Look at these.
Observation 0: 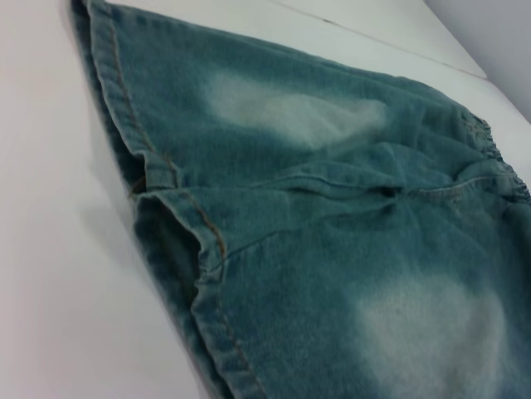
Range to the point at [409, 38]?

roughly 793 mm

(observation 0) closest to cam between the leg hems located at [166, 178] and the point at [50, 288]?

the point at [50, 288]

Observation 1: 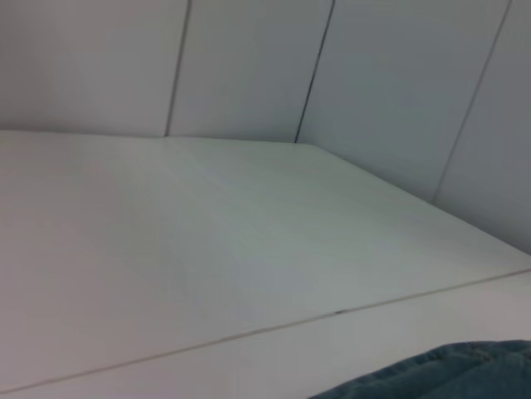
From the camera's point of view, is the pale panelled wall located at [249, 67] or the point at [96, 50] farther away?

the pale panelled wall located at [249, 67]

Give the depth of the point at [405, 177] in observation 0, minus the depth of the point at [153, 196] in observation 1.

-263 mm

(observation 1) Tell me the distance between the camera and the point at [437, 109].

roughly 989 mm

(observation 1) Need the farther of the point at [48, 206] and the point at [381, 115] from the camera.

the point at [381, 115]

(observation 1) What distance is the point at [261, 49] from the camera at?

roughly 1044 mm

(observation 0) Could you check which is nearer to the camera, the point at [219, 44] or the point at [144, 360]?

the point at [144, 360]

